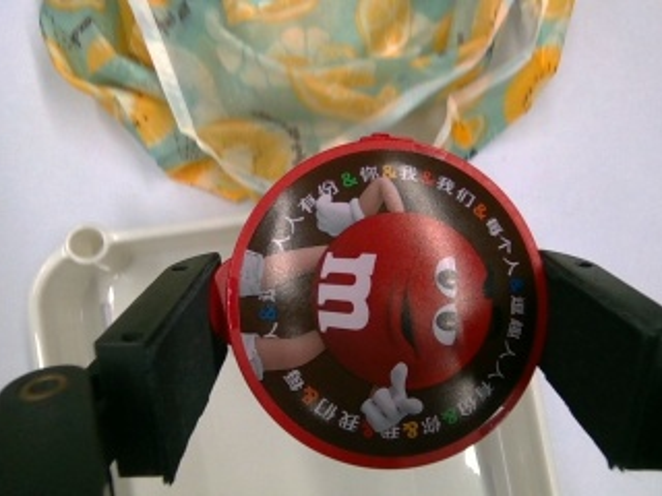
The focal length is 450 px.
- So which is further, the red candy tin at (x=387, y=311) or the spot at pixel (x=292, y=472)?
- the spot at pixel (x=292, y=472)
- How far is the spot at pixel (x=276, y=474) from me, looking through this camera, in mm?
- 217 mm
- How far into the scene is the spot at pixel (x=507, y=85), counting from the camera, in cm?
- 23.1 cm
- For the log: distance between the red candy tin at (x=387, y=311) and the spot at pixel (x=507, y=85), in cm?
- 19.4 cm
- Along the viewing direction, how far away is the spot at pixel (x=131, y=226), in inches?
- 8.5 in
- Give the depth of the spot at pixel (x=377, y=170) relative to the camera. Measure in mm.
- 85 mm
